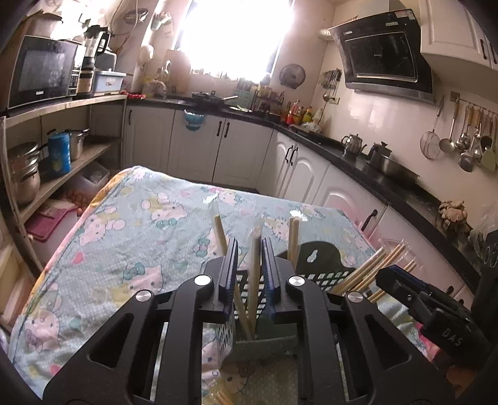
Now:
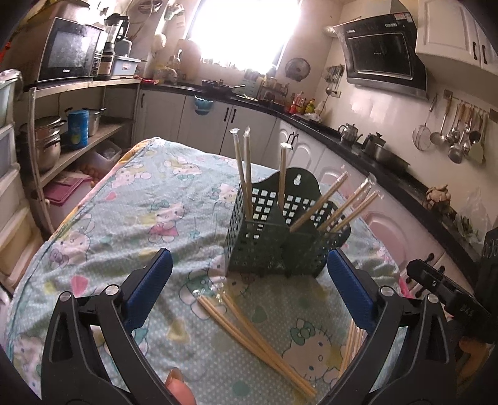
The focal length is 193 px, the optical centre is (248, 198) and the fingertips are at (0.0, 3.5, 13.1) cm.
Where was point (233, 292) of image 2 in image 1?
[229, 389]
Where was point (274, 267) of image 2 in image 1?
[279, 354]
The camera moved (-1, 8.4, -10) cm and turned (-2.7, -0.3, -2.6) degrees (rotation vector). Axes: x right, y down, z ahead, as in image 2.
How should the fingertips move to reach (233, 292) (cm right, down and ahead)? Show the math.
In image 1: (229, 389)
Lens distortion: too large to triangulate
Depth by eye: about 25.1 cm
Right of the camera: about -2.1 cm
Down from the camera: about 13.3 cm
From the fingertips = (right, down, depth) - fingertips = (-2.1, 13.3, 25.1) - (0.0, 3.5, 13.1) = (-2.1, 9.8, 12.0) cm
Between the fingers? no
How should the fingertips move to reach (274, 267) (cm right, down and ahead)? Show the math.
In image 1: (279, 354)
Lens distortion: too large to triangulate
Depth by eye: about 29.1 cm
Right of the camera: about 4.2 cm
Down from the camera: about 10.9 cm
From the fingertips = (right, down, depth) - fingertips = (4.2, 10.9, 29.1) - (0.0, 3.5, 13.1) = (4.2, 7.4, 16.0) cm
Between the fingers? no
